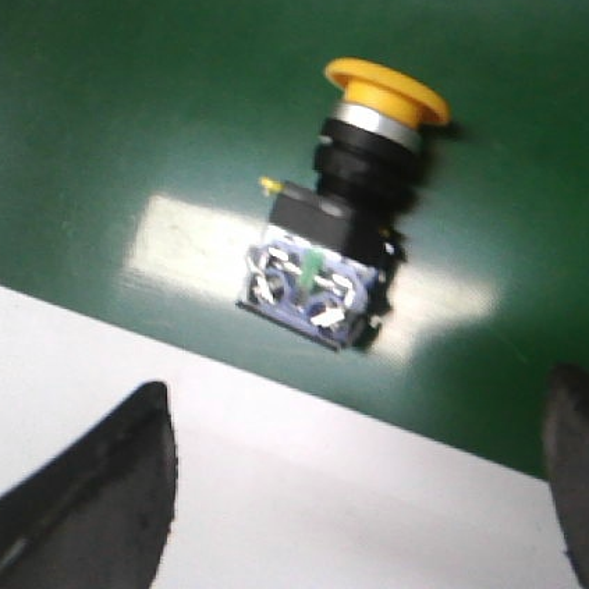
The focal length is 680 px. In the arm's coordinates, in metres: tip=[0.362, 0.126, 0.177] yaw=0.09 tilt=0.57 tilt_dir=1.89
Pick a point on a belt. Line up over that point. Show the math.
Belt: at (77, 87)
Spot straight below the gripper: (414, 403)
Error right in the picture ≈ -0.115 m
Error up in the picture ≈ 0.112 m
Picture right, in the arm's axes = (cos(yaw), sin(yaw)) = (cos(0.09), sin(0.09)) = (0.996, 0.090)
Picture up, in the arm's axes = (-sin(yaw), cos(yaw)) = (-0.090, 0.996)
Move = error right × picture right + error up × picture up = -0.115 × (0.996, 0.090) + 0.112 × (-0.090, 0.996) = (-0.125, 0.101) m
New position = tip + move = (0.362, 0.126) + (-0.125, 0.101) = (0.237, 0.227) m
Distance to move = √((-0.125)² + 0.101²) = 0.161 m
Already lined up (within 0.02 m)? 0.161 ≥ 0.02, so no
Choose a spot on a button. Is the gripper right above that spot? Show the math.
Button: at (336, 234)
Spot straight below the gripper: (414, 403)
Error right in the picture ≈ -0.019 m
Error up in the picture ≈ 0.049 m
Picture right, in the arm's axes = (cos(yaw), sin(yaw)) = (cos(0.09), sin(0.09)) = (0.996, 0.090)
Picture up, in the arm's axes = (-sin(yaw), cos(yaw)) = (-0.090, 0.996)
Move = error right × picture right + error up × picture up = -0.019 × (0.996, 0.090) + 0.049 × (-0.090, 0.996) = (-0.023, 0.047) m
New position = tip + move = (0.362, 0.126) + (-0.023, 0.047) = (0.339, 0.173) m
Distance to move = √((-0.023)² + 0.047²) = 0.052 m
Lined up (within 0.02 m)? 0.052 ≥ 0.02, so no
